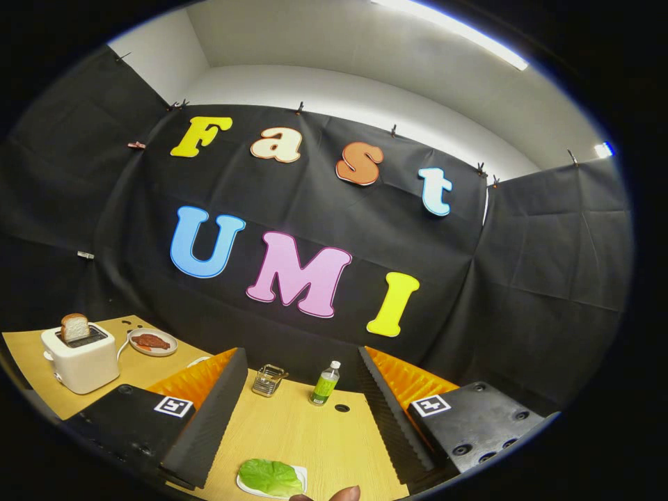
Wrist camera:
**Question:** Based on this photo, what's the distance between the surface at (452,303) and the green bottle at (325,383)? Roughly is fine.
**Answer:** Around 67 centimetres.

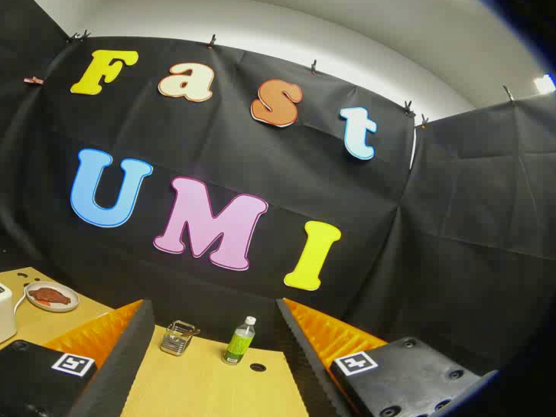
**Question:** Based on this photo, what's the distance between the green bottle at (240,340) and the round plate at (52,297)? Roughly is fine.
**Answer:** Around 66 centimetres.

